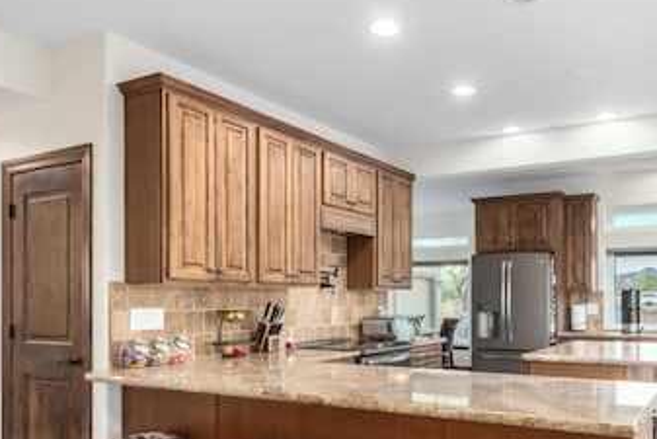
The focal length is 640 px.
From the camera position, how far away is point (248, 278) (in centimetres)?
428

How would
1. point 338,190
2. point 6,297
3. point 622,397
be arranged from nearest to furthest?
1. point 622,397
2. point 6,297
3. point 338,190

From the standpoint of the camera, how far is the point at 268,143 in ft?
14.8

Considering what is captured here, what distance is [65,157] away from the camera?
399cm

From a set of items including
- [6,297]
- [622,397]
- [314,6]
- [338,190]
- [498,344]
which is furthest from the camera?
[498,344]

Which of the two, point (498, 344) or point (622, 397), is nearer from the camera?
point (622, 397)

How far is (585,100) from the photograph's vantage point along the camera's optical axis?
4.67 m

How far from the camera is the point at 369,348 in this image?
536 centimetres

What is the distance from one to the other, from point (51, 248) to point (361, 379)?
2.13m

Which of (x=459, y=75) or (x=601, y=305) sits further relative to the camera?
(x=601, y=305)

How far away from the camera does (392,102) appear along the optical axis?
16.3ft

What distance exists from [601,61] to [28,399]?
4086 mm

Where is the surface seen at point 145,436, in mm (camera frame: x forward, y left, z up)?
(3262, 891, -1075)

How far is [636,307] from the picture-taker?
271 inches

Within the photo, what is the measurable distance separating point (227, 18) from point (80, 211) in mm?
1375

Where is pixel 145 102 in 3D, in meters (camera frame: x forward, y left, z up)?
(3.80, 1.01, 0.65)

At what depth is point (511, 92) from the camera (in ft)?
15.0

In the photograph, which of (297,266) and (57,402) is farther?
(297,266)

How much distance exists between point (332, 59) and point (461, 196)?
502 centimetres

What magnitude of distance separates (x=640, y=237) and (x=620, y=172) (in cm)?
79

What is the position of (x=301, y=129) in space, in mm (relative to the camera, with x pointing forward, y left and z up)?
(4986, 189, 679)

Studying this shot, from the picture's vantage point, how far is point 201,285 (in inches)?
162

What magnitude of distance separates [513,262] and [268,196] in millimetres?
3563
